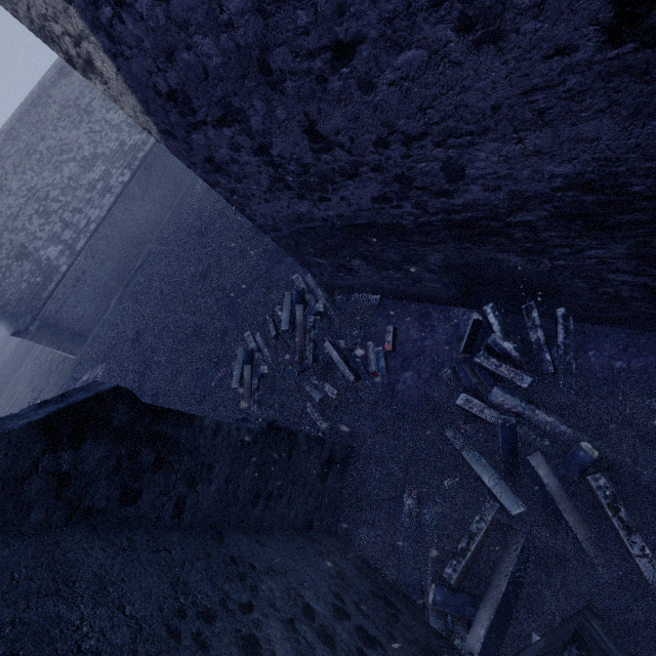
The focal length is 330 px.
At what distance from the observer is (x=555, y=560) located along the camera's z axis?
353 cm

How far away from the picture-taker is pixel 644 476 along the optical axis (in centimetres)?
330

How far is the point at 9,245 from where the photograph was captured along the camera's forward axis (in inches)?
771

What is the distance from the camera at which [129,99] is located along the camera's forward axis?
4.39 metres

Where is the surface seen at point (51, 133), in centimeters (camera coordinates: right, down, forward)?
(-1774, -1247, 2106)

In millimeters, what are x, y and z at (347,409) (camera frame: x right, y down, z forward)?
(359, 1462, 5887)

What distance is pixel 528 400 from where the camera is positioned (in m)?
4.19

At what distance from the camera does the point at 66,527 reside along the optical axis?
2.52m

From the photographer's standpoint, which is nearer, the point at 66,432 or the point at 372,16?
the point at 372,16

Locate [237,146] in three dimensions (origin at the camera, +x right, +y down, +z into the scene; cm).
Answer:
(-116, -233, 420)

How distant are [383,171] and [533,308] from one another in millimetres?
3126

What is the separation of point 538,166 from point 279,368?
5897mm

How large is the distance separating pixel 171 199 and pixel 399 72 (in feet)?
79.0

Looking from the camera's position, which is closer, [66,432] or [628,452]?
[66,432]

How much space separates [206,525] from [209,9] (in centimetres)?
469

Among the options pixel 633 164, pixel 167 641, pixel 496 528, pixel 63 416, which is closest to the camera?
pixel 167 641

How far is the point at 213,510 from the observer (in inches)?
138

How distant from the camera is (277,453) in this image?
13.9 feet

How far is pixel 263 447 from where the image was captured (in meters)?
4.07

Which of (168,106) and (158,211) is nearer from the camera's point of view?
(168,106)

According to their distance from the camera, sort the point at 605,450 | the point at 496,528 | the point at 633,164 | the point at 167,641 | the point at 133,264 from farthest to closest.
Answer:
1. the point at 133,264
2. the point at 496,528
3. the point at 605,450
4. the point at 633,164
5. the point at 167,641

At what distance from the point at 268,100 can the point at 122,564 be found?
13.7 feet

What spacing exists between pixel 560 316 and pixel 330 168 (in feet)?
12.2
